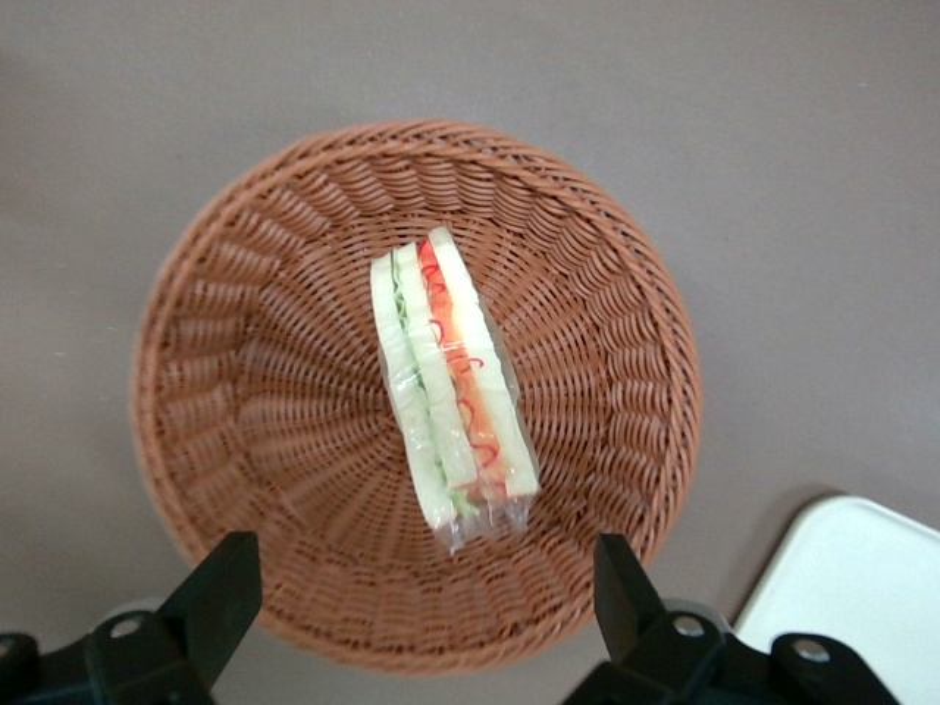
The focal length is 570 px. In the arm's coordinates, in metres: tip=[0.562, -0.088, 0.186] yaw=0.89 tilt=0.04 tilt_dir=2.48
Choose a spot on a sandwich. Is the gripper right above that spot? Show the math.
Sandwich: at (448, 389)
Where the gripper would land: (442, 474)
Error right in the picture ~ 0.002 m
Error up in the picture ~ 0.030 m
Picture right, in the arm's axes = (cos(yaw), sin(yaw)) = (cos(0.89), sin(0.89)) = (0.629, 0.777)
Picture up, in the arm's axes = (-sin(yaw), cos(yaw)) = (-0.777, 0.629)
Move = error right * picture right + error up * picture up = 0.002 * (0.629, 0.777) + 0.030 * (-0.777, 0.629) = (-0.022, 0.020) m
Target = tip + move = (0.562, -0.088) + (-0.022, 0.020) = (0.540, -0.068) m
Distance to move = sqrt((-0.022)**2 + 0.020**2) = 0.030 m
Lined up (within 0.02 m)? 0.030 >= 0.02, so no
